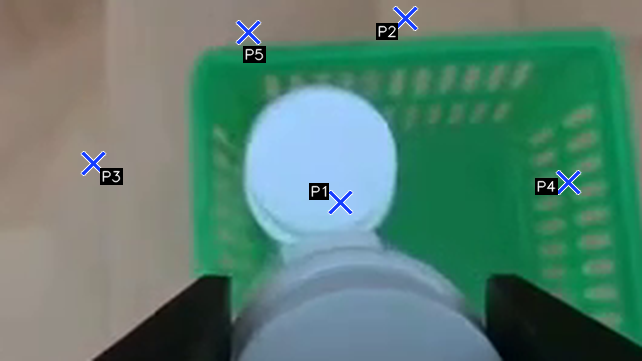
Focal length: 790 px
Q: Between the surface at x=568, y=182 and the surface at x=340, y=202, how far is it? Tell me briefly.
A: 8.0 centimeters or so.
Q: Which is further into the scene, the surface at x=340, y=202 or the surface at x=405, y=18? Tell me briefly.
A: The surface at x=405, y=18 is deeper.
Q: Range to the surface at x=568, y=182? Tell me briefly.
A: Roughly 22.9 centimeters from the viewpoint.
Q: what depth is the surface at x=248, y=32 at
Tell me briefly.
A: Roughly 26.7 centimeters from the viewpoint.
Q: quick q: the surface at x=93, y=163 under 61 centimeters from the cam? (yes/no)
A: Yes.
